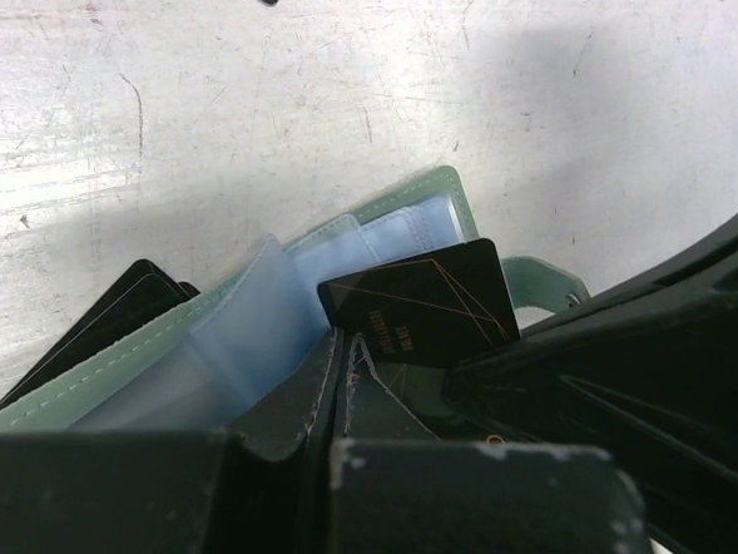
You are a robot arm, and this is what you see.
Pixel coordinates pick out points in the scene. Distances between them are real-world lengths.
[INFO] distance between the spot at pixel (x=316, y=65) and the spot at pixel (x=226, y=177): 4.5 centimeters
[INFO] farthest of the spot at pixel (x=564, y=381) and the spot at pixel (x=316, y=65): the spot at pixel (x=316, y=65)
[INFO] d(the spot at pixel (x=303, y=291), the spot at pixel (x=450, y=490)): 11.7 centimeters
